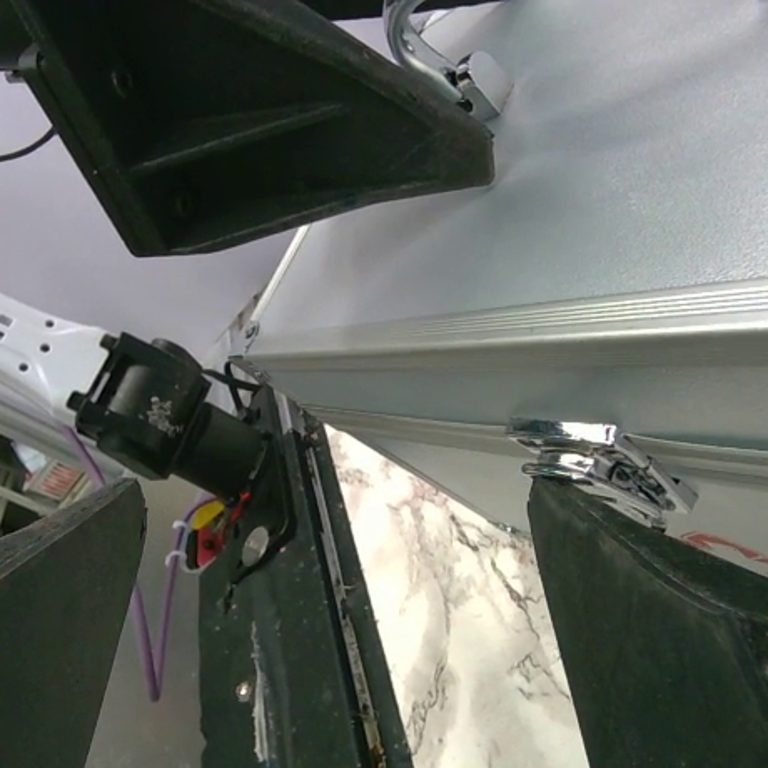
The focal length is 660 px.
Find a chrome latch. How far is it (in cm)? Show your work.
Position in the image: (596, 458)
Opposite edges: (509, 424), (693, 502)
Size in the image = √((693 - 509)² + (502 - 424)²) = 200 px
Actual size ≈ 4.3 cm
Depth = focal length × actual size / size in the image = 660 × 4.3 / 200 = 14.2 cm
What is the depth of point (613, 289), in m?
0.106
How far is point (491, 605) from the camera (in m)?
0.296
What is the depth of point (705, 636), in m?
0.072
